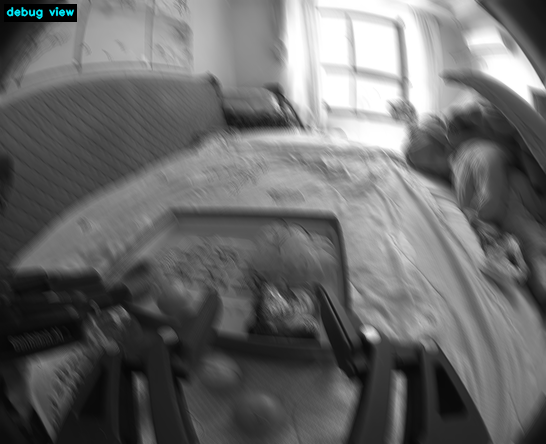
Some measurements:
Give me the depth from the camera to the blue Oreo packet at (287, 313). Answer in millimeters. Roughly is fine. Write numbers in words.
One hundred seventy-five millimetres.
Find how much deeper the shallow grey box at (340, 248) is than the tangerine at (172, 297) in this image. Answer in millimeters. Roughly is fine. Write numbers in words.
Sixty-nine millimetres.
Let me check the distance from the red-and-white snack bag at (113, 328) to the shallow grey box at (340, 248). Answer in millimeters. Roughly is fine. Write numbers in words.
Two hundred seventy-six millimetres.
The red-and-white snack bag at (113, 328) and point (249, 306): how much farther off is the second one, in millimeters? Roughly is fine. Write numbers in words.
Seventy-one millimetres.
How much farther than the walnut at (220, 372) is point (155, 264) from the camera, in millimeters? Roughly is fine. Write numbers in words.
One hundred seventeen millimetres.
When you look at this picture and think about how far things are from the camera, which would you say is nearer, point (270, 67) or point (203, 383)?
Point (203, 383).
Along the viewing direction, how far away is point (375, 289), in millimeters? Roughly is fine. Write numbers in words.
Two hundred twenty-eight millimetres.
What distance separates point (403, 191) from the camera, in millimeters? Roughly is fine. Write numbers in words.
Four hundred seventy millimetres.
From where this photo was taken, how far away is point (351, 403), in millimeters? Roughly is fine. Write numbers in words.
One hundred twenty millimetres.
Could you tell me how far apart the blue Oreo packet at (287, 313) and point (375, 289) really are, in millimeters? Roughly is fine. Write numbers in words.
One hundred twenty-five millimetres.
